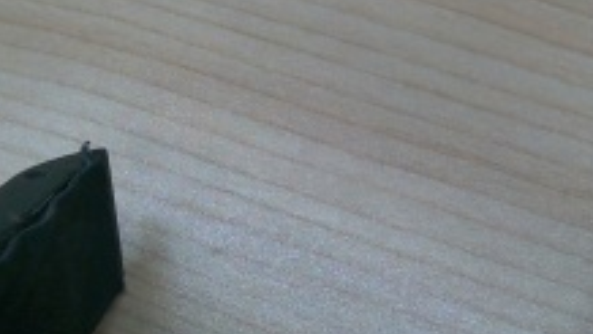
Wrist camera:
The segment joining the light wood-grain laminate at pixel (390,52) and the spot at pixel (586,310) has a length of 0.058 m.
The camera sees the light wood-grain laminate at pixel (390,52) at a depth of 0.114 m.
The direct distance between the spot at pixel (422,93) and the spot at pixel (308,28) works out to 0.027 m.
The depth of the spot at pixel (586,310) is 0.092 m.
